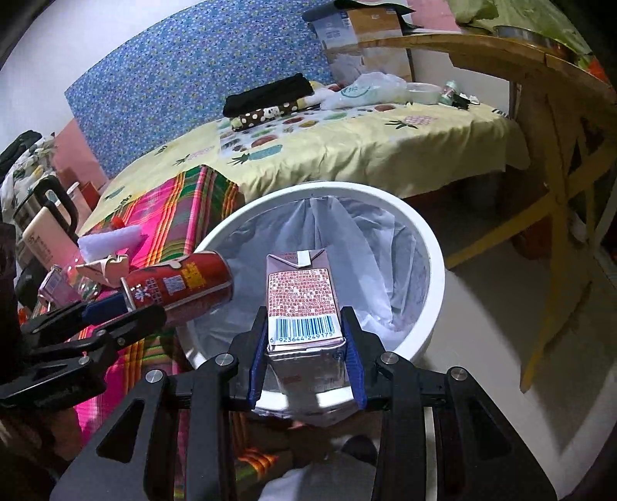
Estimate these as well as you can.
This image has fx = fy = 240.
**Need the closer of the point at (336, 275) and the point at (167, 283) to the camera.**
I'd say the point at (167, 283).

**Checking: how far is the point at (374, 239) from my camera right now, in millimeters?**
About 272 mm from the camera.

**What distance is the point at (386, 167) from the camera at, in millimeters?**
The point at (386, 167) sits about 555 mm away.

